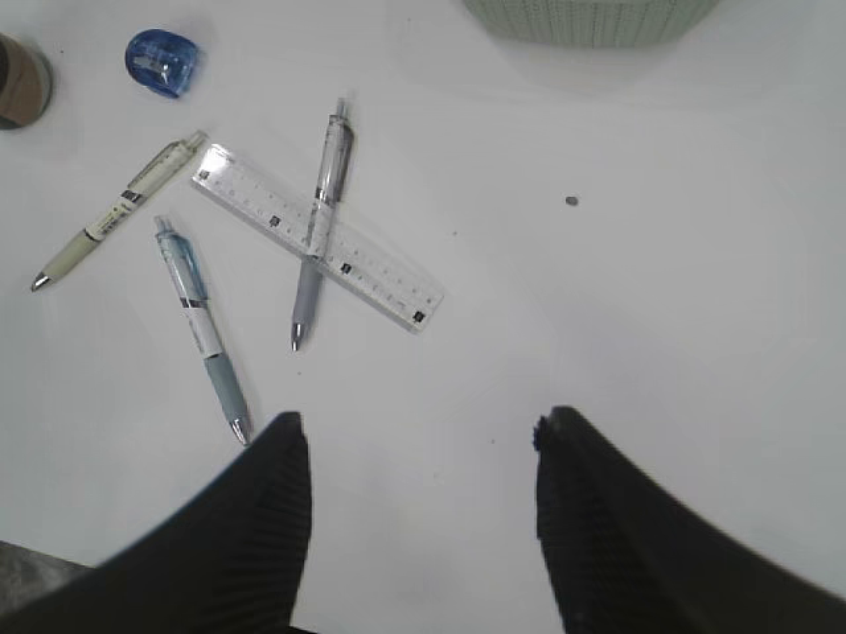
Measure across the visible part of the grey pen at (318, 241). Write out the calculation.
Real span ≈ 14.8 cm
Opposite edges: (296, 351), (346, 105)
Span in the image = √((346 - 296)² + (351 - 105)²) = 251 px
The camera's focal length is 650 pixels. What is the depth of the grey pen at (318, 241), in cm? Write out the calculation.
Depth = focal length × real span / span in the image = 650 × 14.8 / 251 = 38.3 cm
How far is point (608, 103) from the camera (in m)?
0.352
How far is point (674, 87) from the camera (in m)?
0.345
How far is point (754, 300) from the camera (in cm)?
32.8
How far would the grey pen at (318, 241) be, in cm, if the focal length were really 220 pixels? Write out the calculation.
Depth = focal length × real span / span in the image = 220 × 14.8 / 251 = 13.0 cm
